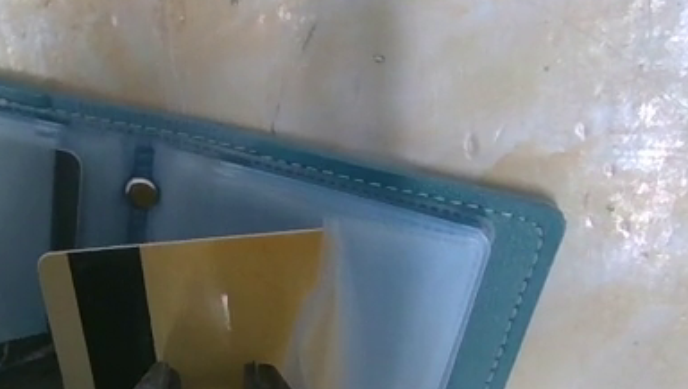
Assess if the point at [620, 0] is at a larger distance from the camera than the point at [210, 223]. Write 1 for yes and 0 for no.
0
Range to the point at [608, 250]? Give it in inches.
It's 6.0 in away.
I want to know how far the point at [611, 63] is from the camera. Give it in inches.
Estimated at 5.5 in.
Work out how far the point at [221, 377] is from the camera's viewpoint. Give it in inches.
5.7 in or so.
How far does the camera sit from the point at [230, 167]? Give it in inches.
Approximately 6.1 in.
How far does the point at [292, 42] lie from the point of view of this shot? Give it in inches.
It's roughly 5.7 in from the lens.
